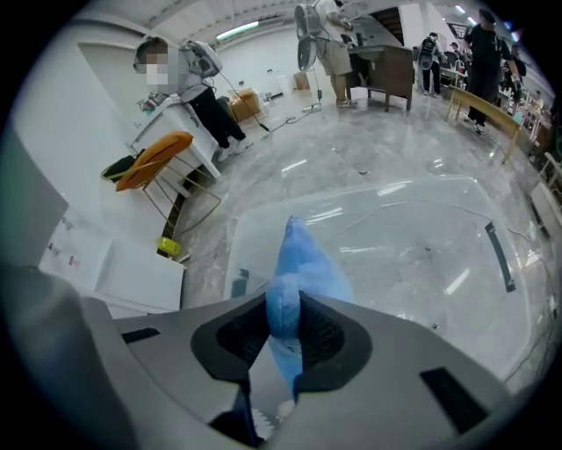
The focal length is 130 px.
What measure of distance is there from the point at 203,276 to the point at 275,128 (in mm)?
1760

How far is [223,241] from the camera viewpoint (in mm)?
706

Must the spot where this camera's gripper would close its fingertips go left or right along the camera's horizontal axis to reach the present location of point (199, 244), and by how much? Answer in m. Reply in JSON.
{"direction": "left", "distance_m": 0.547}

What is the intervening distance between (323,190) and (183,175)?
50.29 inches

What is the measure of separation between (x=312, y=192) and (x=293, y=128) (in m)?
1.079

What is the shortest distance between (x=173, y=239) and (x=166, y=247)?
0.835ft

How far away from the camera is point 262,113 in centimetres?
239.2

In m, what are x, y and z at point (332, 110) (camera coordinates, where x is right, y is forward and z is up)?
(0.606, 1.374, 1.505)

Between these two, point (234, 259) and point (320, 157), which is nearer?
point (234, 259)

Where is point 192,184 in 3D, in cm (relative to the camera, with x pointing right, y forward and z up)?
(-113.1, 138.1, 49.3)

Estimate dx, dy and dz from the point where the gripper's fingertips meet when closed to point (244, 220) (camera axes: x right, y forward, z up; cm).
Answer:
(-8.8, 18.8, 6.4)

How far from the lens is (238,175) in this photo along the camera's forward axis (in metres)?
1.057

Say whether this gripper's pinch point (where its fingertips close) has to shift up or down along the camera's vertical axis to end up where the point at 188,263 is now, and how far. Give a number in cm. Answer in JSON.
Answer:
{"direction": "down", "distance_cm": 19.0}

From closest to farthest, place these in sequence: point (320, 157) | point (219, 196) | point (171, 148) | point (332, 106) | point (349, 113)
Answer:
point (171, 148) → point (320, 157) → point (219, 196) → point (349, 113) → point (332, 106)

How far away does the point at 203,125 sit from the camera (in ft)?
3.676

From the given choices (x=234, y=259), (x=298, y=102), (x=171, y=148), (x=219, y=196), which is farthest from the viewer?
(x=298, y=102)

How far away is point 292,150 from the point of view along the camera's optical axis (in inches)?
39.27

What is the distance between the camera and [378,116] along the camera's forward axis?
1.004 m

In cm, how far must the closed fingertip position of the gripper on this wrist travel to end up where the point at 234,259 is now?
17.2

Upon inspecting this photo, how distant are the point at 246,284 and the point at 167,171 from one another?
140.1 cm

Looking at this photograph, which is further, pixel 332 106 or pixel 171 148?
pixel 332 106

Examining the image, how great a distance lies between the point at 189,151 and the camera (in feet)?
3.001

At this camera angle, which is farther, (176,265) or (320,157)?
(320,157)

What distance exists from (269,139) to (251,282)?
1.495 metres

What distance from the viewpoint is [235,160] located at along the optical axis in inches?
50.14

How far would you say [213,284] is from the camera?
1.905ft

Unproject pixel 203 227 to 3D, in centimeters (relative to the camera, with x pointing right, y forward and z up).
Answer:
(-58.0, 84.3, -1.7)
